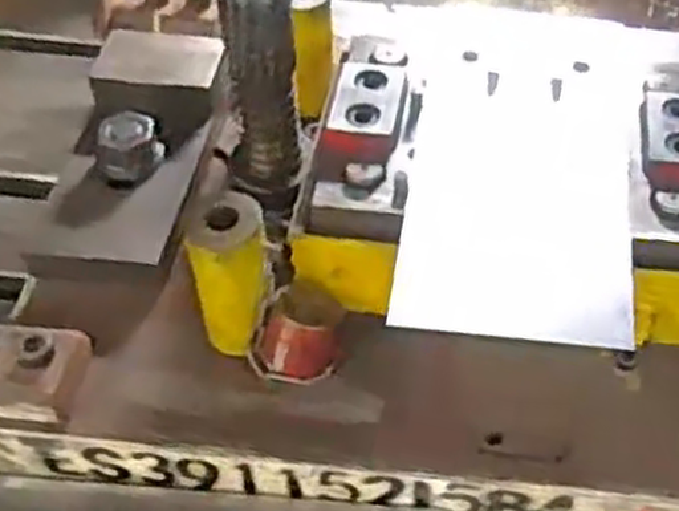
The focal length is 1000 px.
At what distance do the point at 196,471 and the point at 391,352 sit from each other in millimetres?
122

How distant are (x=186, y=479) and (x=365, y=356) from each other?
118 millimetres

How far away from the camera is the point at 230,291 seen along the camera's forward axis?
0.548 metres

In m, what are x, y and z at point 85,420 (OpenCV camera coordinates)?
(-0.136, 0.088, 0.575)

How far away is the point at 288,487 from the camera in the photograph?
571 millimetres

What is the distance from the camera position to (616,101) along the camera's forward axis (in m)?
0.586

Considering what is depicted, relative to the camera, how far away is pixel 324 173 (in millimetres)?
578

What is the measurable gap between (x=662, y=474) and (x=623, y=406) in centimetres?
4.1

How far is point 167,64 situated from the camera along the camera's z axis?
686mm

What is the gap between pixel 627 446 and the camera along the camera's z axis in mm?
546

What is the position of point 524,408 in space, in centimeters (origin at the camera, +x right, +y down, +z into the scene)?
(10.3, 8.4, 55.6)

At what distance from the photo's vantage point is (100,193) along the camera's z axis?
65.3cm

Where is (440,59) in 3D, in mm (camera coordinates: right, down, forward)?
(64, -124, 623)

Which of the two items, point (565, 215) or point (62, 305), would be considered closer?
point (565, 215)

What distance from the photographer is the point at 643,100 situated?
1.909 ft

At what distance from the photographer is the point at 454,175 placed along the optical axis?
0.559m

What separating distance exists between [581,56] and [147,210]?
289 millimetres

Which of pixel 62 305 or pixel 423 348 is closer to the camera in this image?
pixel 423 348

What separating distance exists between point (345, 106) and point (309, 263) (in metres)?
0.094

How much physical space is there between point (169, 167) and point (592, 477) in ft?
1.045
